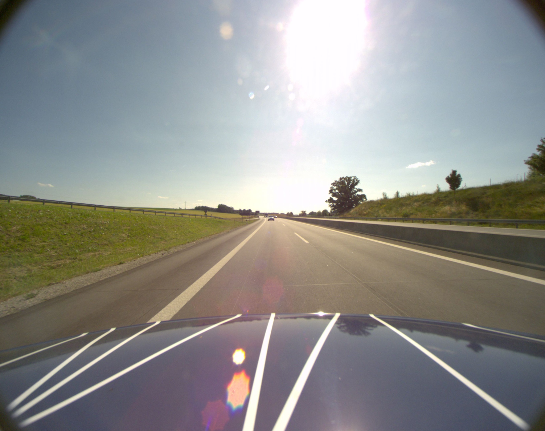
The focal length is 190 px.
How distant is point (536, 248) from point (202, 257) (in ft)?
33.4

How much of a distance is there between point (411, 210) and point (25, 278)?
46.4m

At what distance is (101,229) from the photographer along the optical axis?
467 inches

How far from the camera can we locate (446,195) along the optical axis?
33.3 metres

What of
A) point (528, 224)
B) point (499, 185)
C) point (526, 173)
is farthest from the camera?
point (526, 173)

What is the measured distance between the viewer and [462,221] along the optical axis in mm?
24506

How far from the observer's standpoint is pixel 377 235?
1194cm

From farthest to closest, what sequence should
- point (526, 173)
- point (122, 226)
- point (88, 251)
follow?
1. point (526, 173)
2. point (122, 226)
3. point (88, 251)

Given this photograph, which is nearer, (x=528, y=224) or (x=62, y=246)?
(x=62, y=246)

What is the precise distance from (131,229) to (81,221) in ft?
8.95

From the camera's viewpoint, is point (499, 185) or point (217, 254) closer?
point (217, 254)

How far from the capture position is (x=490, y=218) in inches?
861

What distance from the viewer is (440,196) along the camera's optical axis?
1339 inches

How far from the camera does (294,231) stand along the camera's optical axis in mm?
18386

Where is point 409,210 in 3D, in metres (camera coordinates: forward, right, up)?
(37.03, 26.22, 1.32)

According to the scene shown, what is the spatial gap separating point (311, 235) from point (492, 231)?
46.0 ft

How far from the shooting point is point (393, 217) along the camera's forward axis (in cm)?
3924

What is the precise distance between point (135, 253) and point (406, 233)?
14.5 metres

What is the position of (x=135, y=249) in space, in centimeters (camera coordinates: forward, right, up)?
(1150, -832, -189)

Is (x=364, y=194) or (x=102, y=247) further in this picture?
(x=364, y=194)

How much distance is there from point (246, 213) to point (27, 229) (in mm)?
47449

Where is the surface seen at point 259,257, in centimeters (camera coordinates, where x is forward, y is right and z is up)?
(770, -57, -160)

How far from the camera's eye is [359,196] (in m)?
78.6
